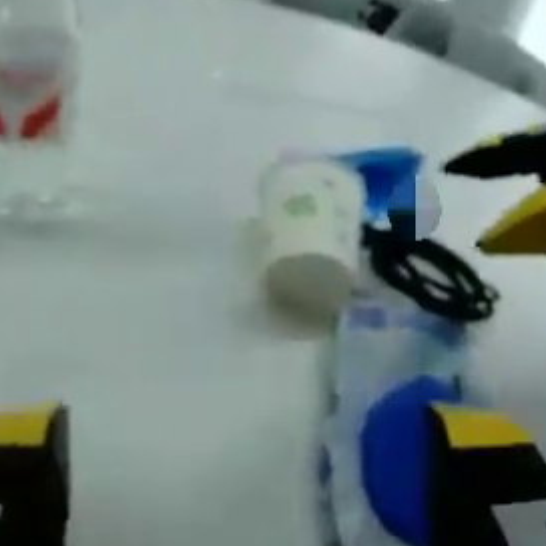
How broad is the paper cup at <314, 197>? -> The paper cup at <314, 197>: about 6 centimetres.
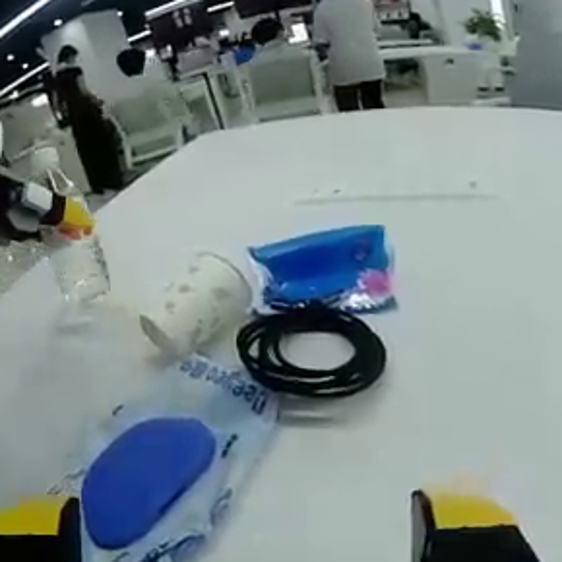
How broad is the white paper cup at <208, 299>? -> The white paper cup at <208, 299>: about 6 centimetres.
